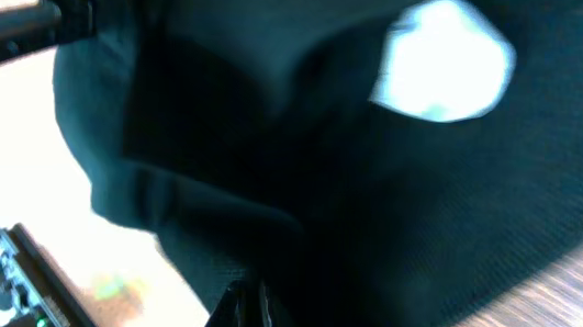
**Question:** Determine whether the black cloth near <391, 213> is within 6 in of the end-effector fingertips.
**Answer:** Yes.

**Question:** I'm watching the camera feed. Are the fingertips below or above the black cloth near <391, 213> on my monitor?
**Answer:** Below.

